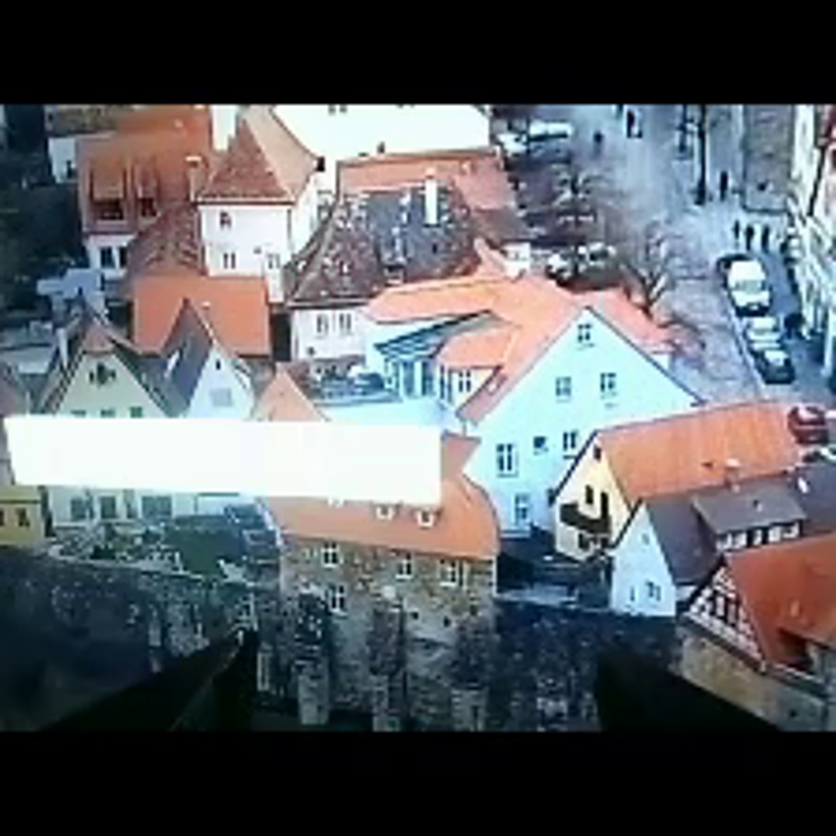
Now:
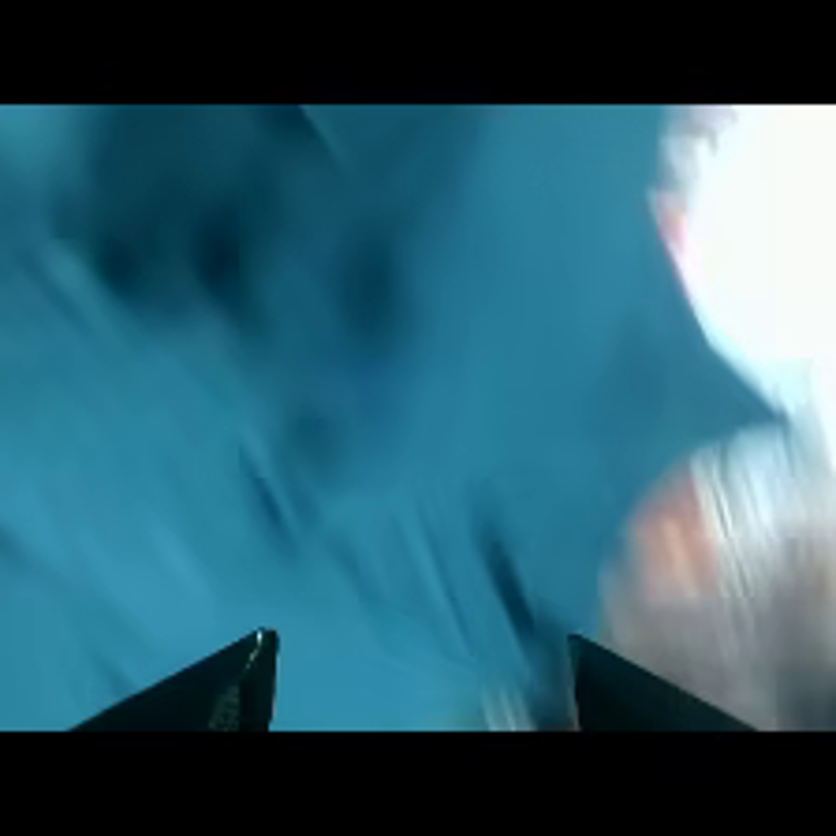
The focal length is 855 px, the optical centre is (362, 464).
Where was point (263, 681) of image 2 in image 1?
on the gripper
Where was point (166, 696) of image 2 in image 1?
on the gripper
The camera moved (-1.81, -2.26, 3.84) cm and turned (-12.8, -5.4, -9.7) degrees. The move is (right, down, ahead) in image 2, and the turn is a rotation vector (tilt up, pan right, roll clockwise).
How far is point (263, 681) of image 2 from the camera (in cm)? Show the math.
In image 1: it moves with the camera, so can't triangulate
Depth ≈ 18.4 cm
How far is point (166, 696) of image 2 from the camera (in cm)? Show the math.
In image 1: it moves with the camera, so can't triangulate
Depth ≈ 15.0 cm
